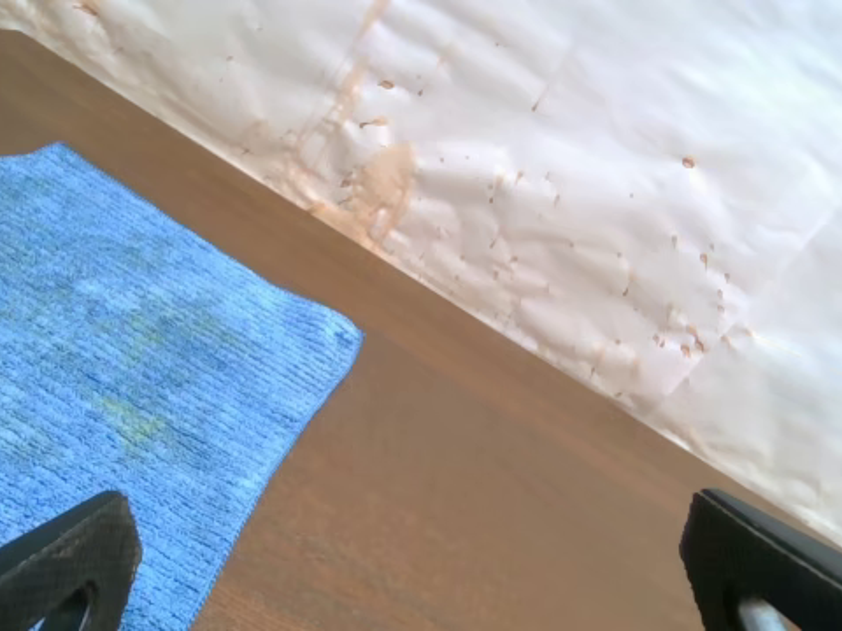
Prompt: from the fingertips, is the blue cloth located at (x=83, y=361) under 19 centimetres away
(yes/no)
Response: No

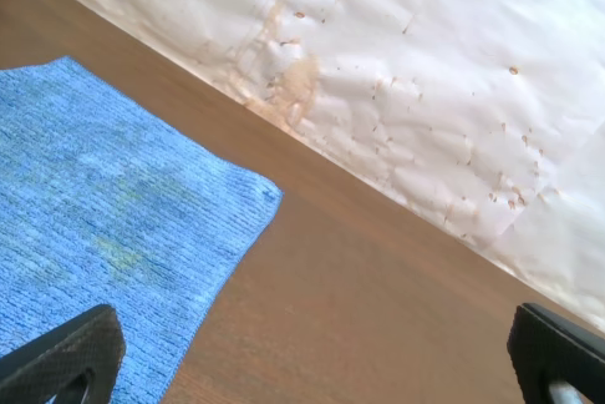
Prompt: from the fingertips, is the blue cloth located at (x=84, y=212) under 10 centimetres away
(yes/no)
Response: No

